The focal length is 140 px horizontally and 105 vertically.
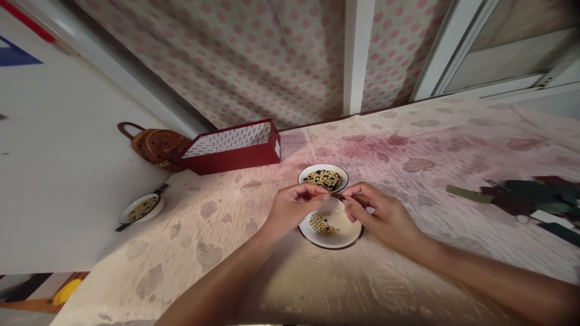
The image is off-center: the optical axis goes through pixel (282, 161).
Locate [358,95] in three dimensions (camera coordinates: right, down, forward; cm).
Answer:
(29.2, -33.8, 54.6)

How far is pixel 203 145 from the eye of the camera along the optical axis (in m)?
0.60

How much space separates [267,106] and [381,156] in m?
0.55

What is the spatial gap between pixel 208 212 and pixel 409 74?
982 millimetres

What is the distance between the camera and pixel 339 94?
631mm

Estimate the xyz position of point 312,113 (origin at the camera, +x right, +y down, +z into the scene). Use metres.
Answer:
(0.153, -0.340, 0.751)

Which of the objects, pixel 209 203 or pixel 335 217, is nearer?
pixel 335 217

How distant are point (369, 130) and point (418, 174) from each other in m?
0.25

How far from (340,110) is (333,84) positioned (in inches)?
6.58

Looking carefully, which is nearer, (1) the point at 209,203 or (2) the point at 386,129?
(1) the point at 209,203

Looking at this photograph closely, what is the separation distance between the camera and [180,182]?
1.742ft

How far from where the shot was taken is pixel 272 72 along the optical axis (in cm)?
55.2

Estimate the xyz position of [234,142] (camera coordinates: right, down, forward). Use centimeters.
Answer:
(-21.7, -11.0, 62.9)

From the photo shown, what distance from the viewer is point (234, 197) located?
1.318ft

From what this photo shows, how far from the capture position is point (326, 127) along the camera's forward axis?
578mm

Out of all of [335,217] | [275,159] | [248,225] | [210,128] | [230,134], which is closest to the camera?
[335,217]

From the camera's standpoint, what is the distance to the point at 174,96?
0.73 meters

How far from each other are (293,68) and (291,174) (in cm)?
54.3

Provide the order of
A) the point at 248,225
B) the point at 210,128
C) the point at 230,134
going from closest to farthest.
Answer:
the point at 248,225 → the point at 230,134 → the point at 210,128

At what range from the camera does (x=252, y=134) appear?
591mm

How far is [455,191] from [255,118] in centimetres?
77.2

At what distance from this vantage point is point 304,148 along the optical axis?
49.5 centimetres

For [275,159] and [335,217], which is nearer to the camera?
[335,217]
